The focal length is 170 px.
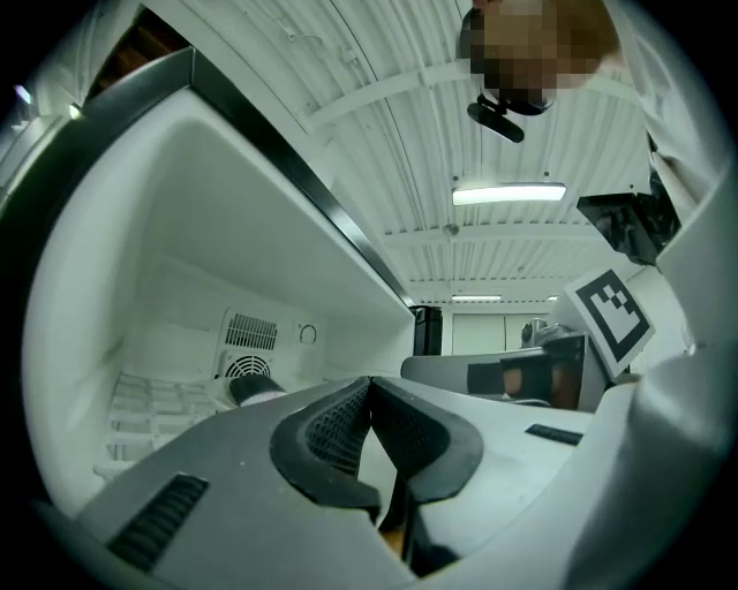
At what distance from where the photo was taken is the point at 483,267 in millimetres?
4222

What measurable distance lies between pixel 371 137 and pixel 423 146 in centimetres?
66.3

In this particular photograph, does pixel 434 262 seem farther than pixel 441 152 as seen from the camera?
Yes

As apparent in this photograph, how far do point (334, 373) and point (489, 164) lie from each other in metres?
2.878

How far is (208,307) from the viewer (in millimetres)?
210

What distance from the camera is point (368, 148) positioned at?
6.194 feet

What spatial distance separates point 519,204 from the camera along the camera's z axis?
2.167 meters

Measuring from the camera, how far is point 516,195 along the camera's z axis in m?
1.655

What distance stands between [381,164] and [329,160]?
750 millimetres

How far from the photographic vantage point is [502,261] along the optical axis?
3746 millimetres

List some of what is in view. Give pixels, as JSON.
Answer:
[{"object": "white wall", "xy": [491, 333]}]

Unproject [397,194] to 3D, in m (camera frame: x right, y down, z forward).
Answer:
(0.432, -1.655, 2.600)

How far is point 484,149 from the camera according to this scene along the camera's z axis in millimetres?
1551

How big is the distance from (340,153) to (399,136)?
80.9 cm

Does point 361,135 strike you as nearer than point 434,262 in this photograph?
Yes

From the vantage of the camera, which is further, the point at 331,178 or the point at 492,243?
the point at 492,243

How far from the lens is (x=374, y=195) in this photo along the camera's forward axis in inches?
105.86

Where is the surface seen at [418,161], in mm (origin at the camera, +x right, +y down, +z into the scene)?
(640, -1814, 1986)
